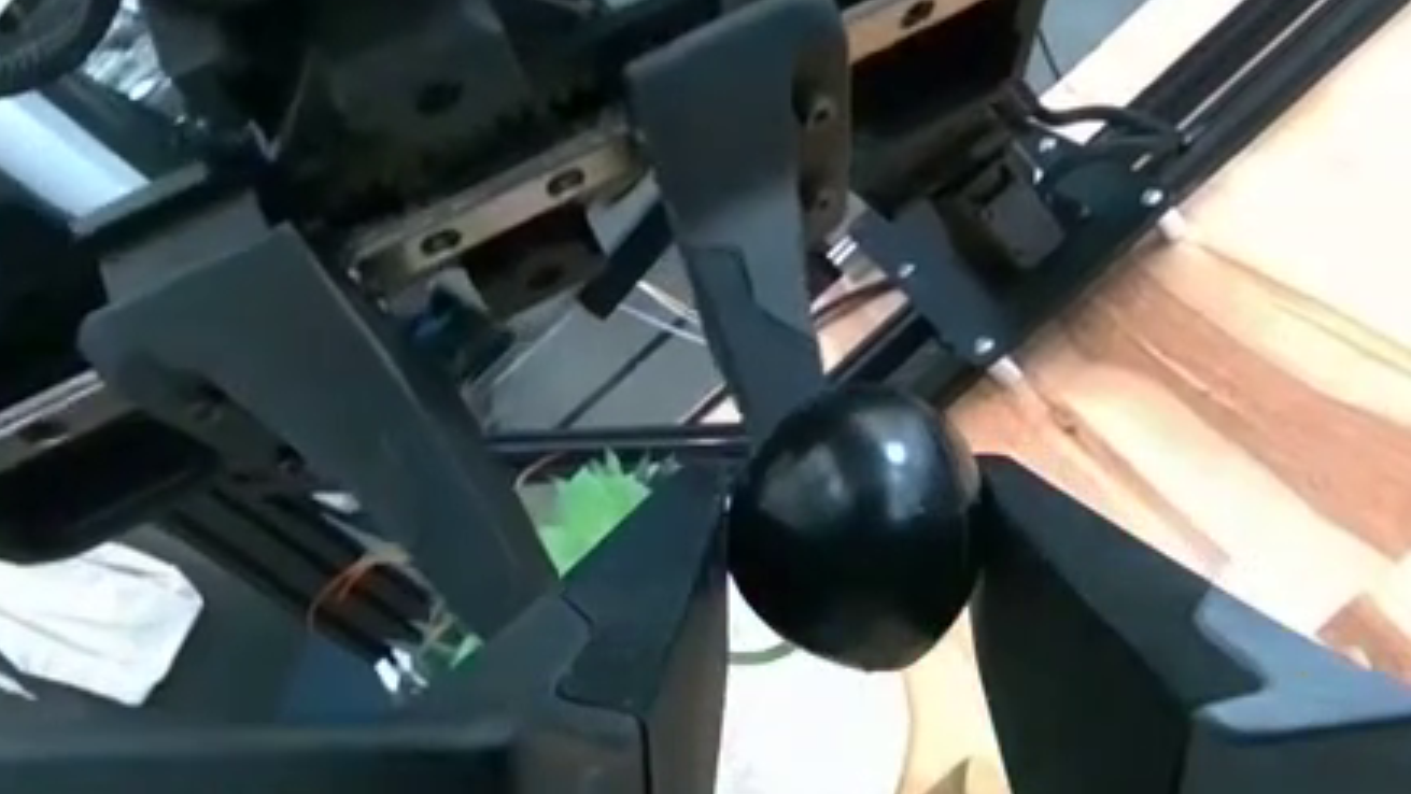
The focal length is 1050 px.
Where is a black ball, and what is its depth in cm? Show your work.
Position in the image: (857, 527)
Opposite edges: (855, 385), (855, 666)
Apparent span = 666 - 385 = 281 px
Actual span: about 2.7 cm
Depth = focal length * actual span / apparent span = 1050 * 2.7 / 281 = 10.1 cm
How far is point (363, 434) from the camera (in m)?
0.130
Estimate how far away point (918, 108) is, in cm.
17.1
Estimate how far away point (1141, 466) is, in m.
0.423
